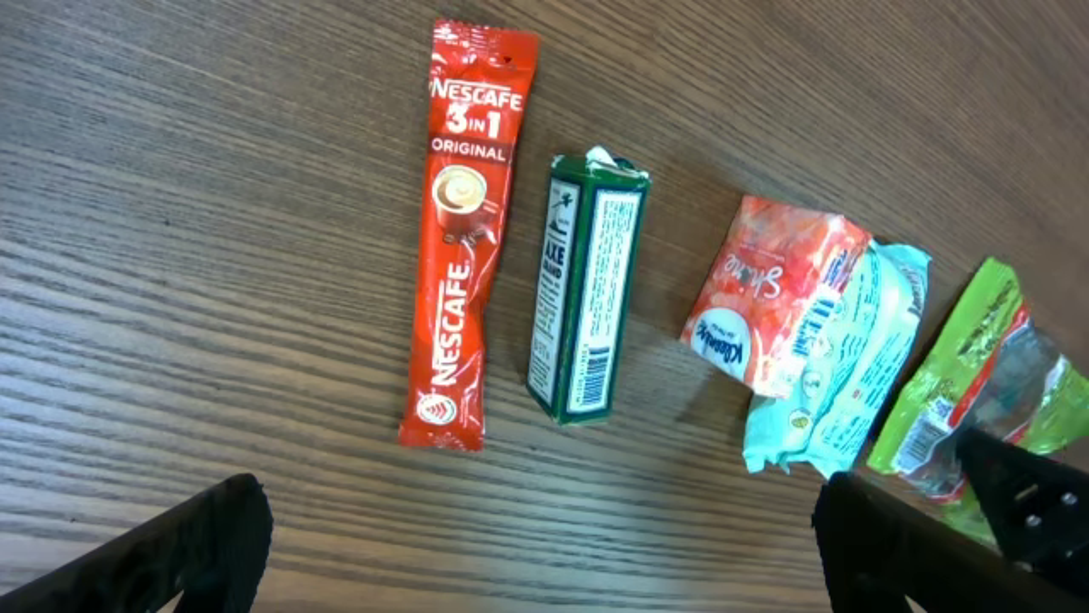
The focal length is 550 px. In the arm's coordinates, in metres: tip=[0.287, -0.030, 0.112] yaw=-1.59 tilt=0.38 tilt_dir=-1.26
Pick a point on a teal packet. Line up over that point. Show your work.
Teal packet: pixel (843, 373)
Where the gripper would land: (429, 302)
Offset right in the picture ≈ 0.186 m
Offset up in the picture ≈ -0.049 m
Picture right, in the arm's axes = (cos(yaw), sin(yaw)) = (cos(-1.59), sin(-1.59)) = (-0.019, -1.000)
Picture up, in the arm's axes = (-sin(yaw), cos(yaw)) = (1.000, -0.019)
Move = offset right × picture right + offset up × picture up = 0.186 × (-0.019, -1.000) + (-0.049) × (1.000, -0.019) = (-0.053, -0.185) m
Target = tip + move = (0.287, -0.030) + (-0.053, -0.185) = (0.234, -0.215) m
Length of the move = √((-0.053)² + (-0.185)²) = 0.192 m
Lined up before moving (within 0.02 m)? 0.192 ≥ 0.02, so no
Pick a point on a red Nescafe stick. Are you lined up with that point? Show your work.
Red Nescafe stick: pixel (461, 239)
Where the gripper would land: (429, 302)
Offset right in the picture ≈ 0.013 m
Offset up in the picture ≈ 0.022 m
Picture right, in the arm's axes = (cos(yaw), sin(yaw)) = (cos(-1.59), sin(-1.59)) = (-0.019, -1.000)
Picture up, in the arm's axes = (-sin(yaw), cos(yaw)) = (1.000, -0.019)
Move = offset right × picture right + offset up × picture up = 0.013 × (-0.019, -1.000) + 0.022 × (1.000, -0.019) = (0.022, -0.013) m
Target = tip + move = (0.287, -0.030) + (0.022, -0.013) = (0.309, -0.043) m
Length of the move = √(0.022² + (-0.013)²) = 0.026 m
Lined up (within 0.02 m)? 0.026 ≥ 0.02, so no
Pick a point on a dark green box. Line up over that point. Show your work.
Dark green box: pixel (582, 290)
Where the gripper would land: (429, 302)
Offset right in the picture ≈ 0.050 m
Offset up in the picture ≈ 0.006 m
Picture right, in the arm's axes = (cos(yaw), sin(yaw)) = (cos(-1.59), sin(-1.59)) = (-0.019, -1.000)
Picture up, in the arm's axes = (-sin(yaw), cos(yaw)) = (1.000, -0.019)
Move = offset right × picture right + offset up × picture up = 0.050 × (-0.019, -1.000) + 0.006 × (1.000, -0.019) = (0.005, -0.050) m
Target = tip + move = (0.287, -0.030) + (0.005, -0.050) = (0.292, -0.080) m
Length of the move = √(0.005² + (-0.050)²) = 0.050 m
Lined up before moving (within 0.02 m)? 0.050 ≥ 0.02, so no
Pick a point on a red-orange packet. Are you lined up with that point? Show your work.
Red-orange packet: pixel (775, 298)
Where the gripper would land: (429, 302)
Offset right in the picture ≈ 0.127 m
Offset up in the picture ≈ -0.003 m
Picture right, in the arm's axes = (cos(yaw), sin(yaw)) = (cos(-1.59), sin(-1.59)) = (-0.019, -1.000)
Picture up, in the arm's axes = (-sin(yaw), cos(yaw)) = (1.000, -0.019)
Move = offset right × picture right + offset up × picture up = 0.127 × (-0.019, -1.000) + (-0.003) × (1.000, -0.019) = (-0.005, -0.127) m
Target = tip + move = (0.287, -0.030) + (-0.005, -0.127) = (0.282, -0.157) m
Length of the move = √((-0.005)² + (-0.127)²) = 0.127 m
Lined up (within 0.02 m)? 0.127 ≥ 0.02, so no
